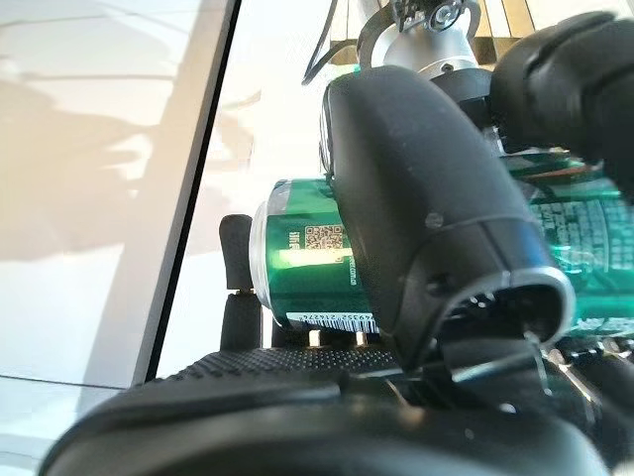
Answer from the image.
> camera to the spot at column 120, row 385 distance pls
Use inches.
9.1 in
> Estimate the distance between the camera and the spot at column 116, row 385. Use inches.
9.1 in
